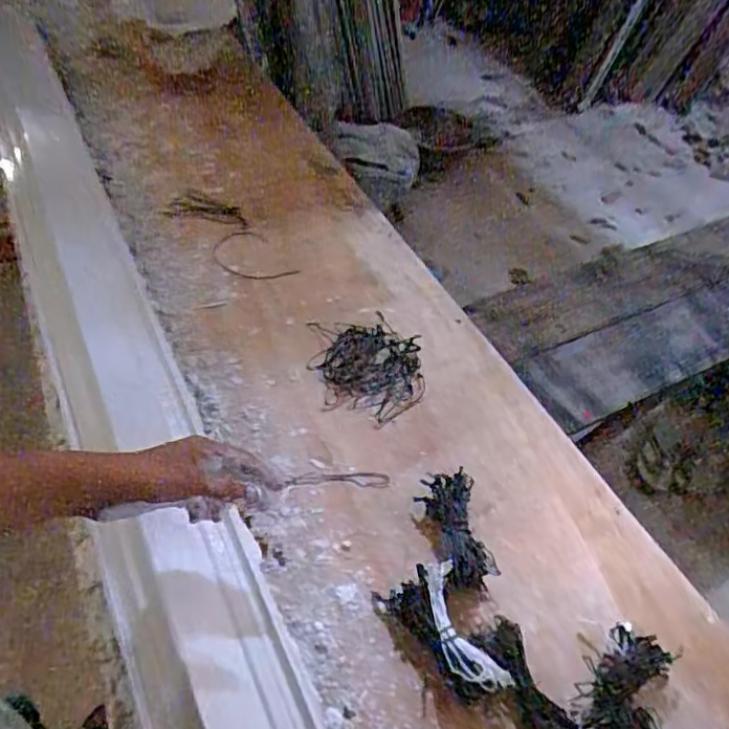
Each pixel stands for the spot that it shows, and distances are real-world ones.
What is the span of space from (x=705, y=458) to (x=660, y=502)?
0.198m

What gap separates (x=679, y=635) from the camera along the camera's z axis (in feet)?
2.041

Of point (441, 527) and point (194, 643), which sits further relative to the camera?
point (441, 527)

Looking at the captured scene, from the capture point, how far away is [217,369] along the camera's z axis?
2.788 ft

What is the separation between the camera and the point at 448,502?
2.250 ft

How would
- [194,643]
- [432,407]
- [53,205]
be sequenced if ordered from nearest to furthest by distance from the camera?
[194,643] → [432,407] → [53,205]

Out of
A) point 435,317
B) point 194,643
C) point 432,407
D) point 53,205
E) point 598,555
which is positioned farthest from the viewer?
point 53,205

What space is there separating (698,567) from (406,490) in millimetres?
1289

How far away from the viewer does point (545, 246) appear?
237.7cm

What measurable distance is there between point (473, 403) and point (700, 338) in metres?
0.867

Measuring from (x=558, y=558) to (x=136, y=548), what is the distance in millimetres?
452

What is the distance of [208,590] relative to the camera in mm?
584

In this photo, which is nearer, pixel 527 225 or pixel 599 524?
pixel 599 524

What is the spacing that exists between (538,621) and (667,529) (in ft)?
4.104

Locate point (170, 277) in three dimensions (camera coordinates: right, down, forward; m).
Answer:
(-0.323, -0.145, 0.992)

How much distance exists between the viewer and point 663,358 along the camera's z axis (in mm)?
1307

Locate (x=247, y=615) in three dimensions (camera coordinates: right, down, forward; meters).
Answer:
(-0.112, 0.240, 0.570)

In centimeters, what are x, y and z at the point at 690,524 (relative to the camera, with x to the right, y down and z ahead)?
(91.8, 44.9, 167.9)

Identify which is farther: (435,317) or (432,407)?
(435,317)

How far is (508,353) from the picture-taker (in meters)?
1.256

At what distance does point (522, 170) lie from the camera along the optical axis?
2567mm

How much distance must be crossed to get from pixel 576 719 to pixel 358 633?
0.716 ft

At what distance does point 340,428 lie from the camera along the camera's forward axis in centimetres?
78.3
